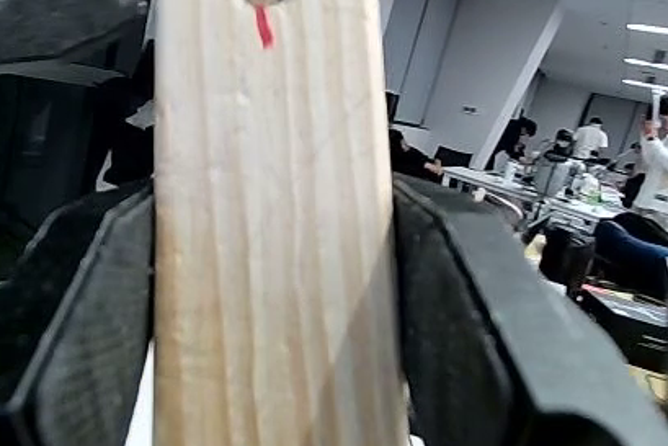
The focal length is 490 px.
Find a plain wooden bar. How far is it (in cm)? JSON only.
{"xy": [281, 420], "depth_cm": 7.8}
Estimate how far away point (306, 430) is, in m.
0.078
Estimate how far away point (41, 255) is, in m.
0.064
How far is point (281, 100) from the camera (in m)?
0.086
